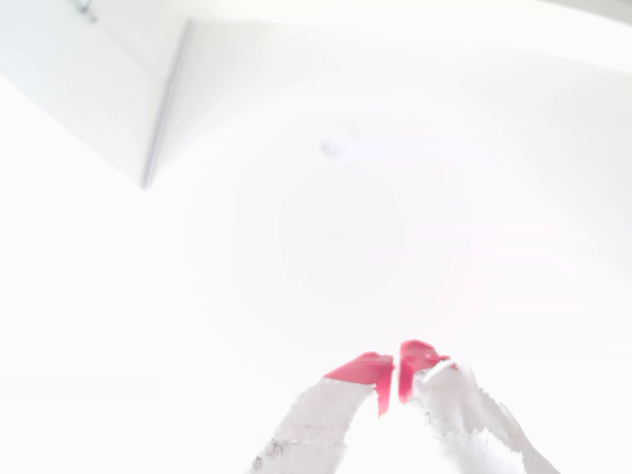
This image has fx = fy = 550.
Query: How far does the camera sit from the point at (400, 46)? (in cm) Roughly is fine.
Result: about 31 centimetres
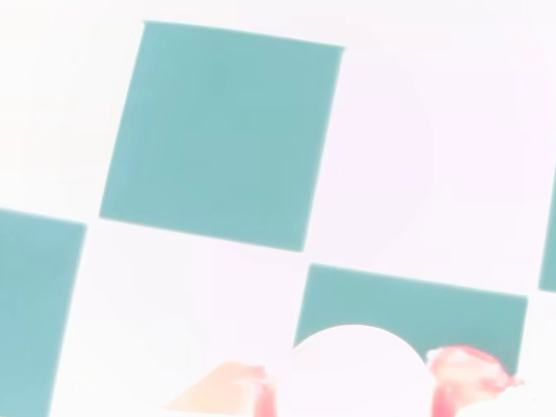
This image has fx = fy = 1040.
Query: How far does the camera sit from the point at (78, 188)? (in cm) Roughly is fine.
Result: about 18 centimetres
